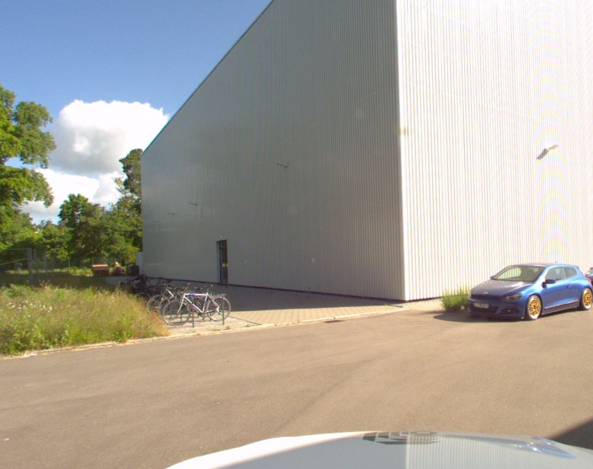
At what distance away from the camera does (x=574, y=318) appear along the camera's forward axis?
9991mm

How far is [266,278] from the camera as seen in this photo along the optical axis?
81.7 ft

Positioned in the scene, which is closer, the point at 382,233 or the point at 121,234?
the point at 382,233

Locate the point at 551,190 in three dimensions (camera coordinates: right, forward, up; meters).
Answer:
(11.20, 18.22, 1.97)

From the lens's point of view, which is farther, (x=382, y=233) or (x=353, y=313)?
(x=382, y=233)

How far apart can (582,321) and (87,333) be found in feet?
35.8

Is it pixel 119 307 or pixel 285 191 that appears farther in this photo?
pixel 285 191

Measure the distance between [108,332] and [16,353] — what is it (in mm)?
1500

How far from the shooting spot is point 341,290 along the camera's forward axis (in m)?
17.9

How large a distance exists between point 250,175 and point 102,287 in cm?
1070

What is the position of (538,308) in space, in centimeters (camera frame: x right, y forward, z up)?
(591, 1009, -177)

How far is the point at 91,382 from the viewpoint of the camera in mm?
6676

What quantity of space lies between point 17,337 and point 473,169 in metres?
14.0

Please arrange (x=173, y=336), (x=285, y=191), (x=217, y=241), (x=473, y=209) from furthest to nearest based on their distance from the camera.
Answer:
(x=217, y=241), (x=285, y=191), (x=473, y=209), (x=173, y=336)

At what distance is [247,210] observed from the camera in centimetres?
2726

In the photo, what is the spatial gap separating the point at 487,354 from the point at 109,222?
86.9 m

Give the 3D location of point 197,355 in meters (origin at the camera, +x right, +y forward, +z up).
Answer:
(-1.60, 8.17, -2.04)

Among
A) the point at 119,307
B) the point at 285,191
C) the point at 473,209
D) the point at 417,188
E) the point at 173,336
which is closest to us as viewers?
the point at 173,336

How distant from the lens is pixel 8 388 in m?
6.80

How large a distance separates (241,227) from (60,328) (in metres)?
18.3

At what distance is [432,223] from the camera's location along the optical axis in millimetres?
15076

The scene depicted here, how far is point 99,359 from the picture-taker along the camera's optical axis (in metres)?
8.61

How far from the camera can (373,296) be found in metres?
16.0
